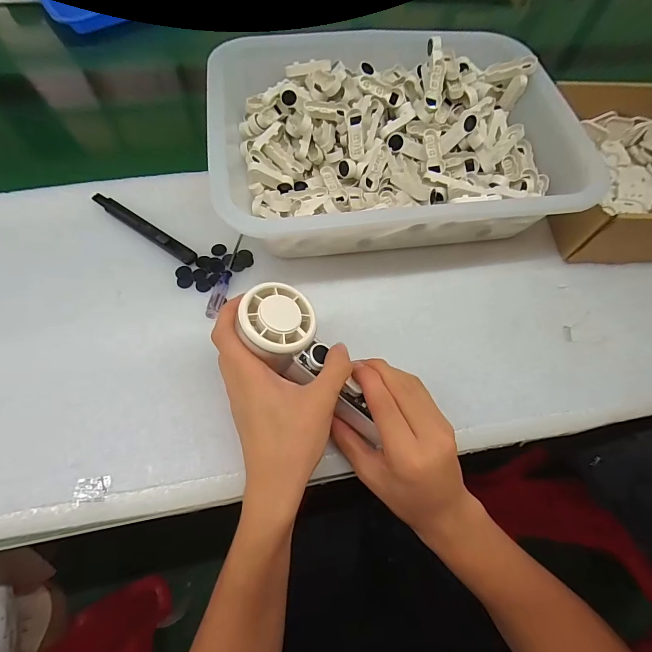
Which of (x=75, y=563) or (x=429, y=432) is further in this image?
(x=75, y=563)

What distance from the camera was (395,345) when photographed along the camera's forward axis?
1.120ft

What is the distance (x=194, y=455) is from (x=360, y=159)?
1.059ft

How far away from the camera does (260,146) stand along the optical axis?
1.212 ft

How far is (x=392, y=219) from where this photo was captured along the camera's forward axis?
0.336 metres

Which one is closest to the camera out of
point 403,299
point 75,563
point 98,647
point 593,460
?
point 403,299

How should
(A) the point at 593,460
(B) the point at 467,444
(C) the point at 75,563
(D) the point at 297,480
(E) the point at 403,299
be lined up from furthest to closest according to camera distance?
1. (C) the point at 75,563
2. (A) the point at 593,460
3. (E) the point at 403,299
4. (B) the point at 467,444
5. (D) the point at 297,480

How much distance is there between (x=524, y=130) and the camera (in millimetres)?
395

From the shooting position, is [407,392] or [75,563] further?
[75,563]

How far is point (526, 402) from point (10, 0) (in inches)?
36.30

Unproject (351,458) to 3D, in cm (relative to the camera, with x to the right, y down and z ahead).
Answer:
(1.9, 9.9, 27.4)

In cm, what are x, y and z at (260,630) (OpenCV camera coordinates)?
(-4.5, 20.7, 24.8)

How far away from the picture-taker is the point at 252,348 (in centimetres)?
26.0

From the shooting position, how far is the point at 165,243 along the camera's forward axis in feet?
1.191

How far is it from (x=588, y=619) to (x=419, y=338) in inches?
9.32

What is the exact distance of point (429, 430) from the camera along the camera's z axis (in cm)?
23.9

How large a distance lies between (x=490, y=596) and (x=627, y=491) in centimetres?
27.9

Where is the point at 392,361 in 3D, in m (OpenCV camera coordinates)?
(0.061, 0.032, 0.334)

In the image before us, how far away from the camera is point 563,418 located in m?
0.315

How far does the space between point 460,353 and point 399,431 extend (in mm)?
129

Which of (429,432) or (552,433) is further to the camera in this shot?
(552,433)

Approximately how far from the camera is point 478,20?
712mm

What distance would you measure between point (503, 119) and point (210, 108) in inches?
12.46
